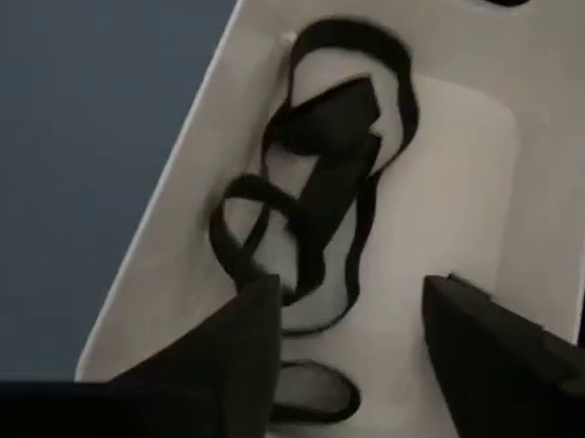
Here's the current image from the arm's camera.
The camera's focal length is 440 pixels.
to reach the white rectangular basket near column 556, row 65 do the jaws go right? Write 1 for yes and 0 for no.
1
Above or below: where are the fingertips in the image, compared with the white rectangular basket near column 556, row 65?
below
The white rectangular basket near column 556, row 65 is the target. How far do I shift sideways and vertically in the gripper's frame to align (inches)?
right by 3.6in, then up by 2.0in
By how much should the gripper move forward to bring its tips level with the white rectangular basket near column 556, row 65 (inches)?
3.9in
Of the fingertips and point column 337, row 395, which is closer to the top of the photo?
the fingertips
